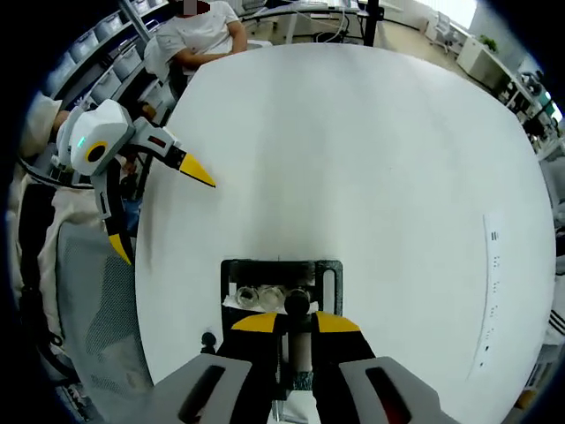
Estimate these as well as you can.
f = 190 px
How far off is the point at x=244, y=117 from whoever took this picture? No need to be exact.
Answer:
It's about 10 inches away.
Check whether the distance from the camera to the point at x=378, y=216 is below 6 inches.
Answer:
No.
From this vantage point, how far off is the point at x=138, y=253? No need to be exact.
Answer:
Its depth is about 9 inches.
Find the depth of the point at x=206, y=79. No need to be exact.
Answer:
I'd say 12 inches.
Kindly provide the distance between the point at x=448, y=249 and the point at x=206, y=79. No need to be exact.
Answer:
Approximately 23 inches.
